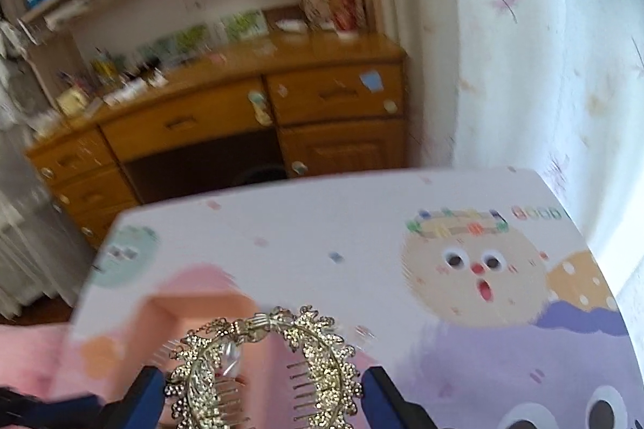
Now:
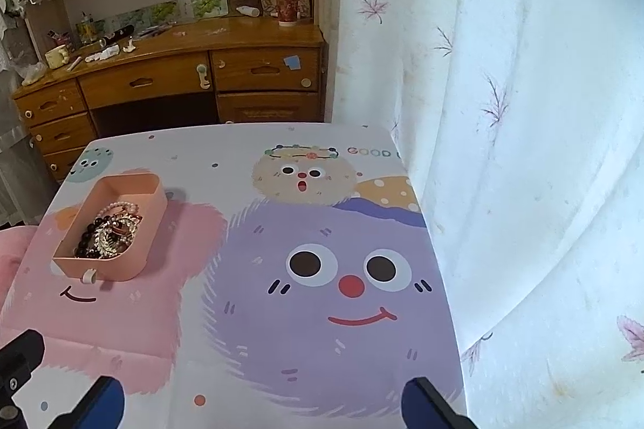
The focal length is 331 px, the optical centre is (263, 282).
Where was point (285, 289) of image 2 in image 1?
out of view
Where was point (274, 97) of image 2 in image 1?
[353, 128]
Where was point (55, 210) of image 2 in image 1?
[82, 338]
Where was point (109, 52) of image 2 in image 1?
[135, 90]
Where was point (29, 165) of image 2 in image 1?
[59, 230]
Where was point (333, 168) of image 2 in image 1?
[511, 250]
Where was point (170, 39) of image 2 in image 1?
[208, 66]
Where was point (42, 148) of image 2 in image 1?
[71, 211]
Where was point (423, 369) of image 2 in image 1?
out of view
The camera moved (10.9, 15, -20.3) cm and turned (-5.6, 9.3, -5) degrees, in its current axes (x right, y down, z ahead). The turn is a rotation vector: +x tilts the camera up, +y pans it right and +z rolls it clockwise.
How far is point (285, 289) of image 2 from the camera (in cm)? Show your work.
In image 1: out of view, so can't triangulate
Estimated depth ≈ 40.7 cm
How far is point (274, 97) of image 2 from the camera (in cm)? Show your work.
In image 1: (353, 128)
Lens distortion: too large to triangulate
Estimated depth ≈ 95.3 cm
